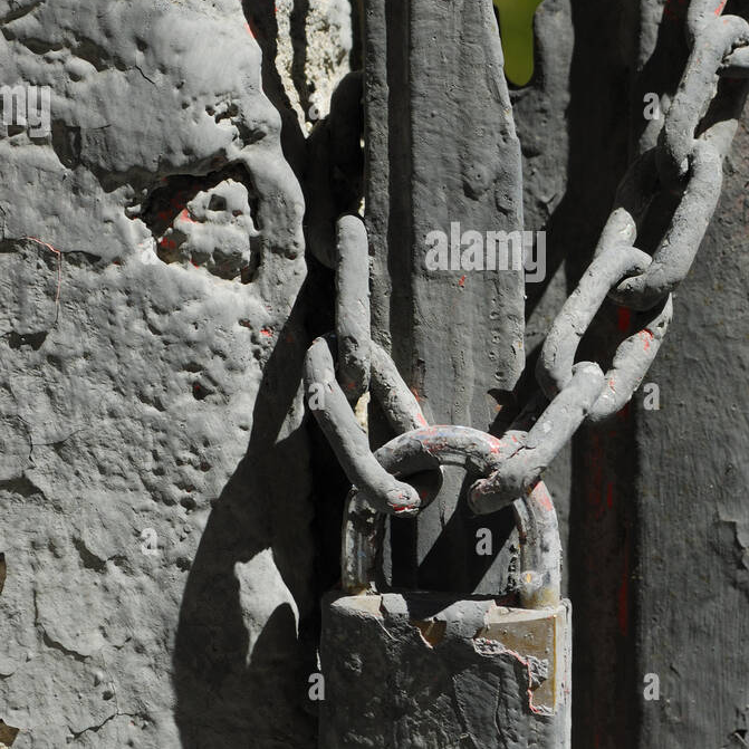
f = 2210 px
1. Please tell me the depth of the padlock shackle as seen from the camera. In centimetres, please. No need to be exact. Reply in plain English.
From where the picture was taken, the padlock shackle is about 44 cm away.
2. please estimate depth for the spot at pixel (11, 60)
In centimetres, please. No need to be exact. Reply in plain English.
Looking through the camera, the spot at pixel (11, 60) is about 46 cm away.
3. What is the distance between the camera and the spot at pixel (345, 142)? In centimetres, please. No need to be exact. Reply in plain English.
From where the picture was taken, the spot at pixel (345, 142) is about 48 cm away.
4. How far is the padlock from where the picture was taken? In centimetres, please. No need to be exact. Reply in plain English.
The camera depth at the padlock is 45 cm.
5. Does the spot at pixel (632, 687) lie beyond 21 cm of the camera? Yes or no?
yes
6. depth of the spot at pixel (330, 385)
In centimetres, please. No need to be exact. Reply in plain English.
The depth of the spot at pixel (330, 385) is 45 cm.
7. distance from the padlock shackle at (472, 460) to the padlock at (447, 661)? In centimetres, please. No need to be exact. Reply in plain English.
A string stretched from the padlock shackle at (472, 460) to the padlock at (447, 661) would measure 4 cm.
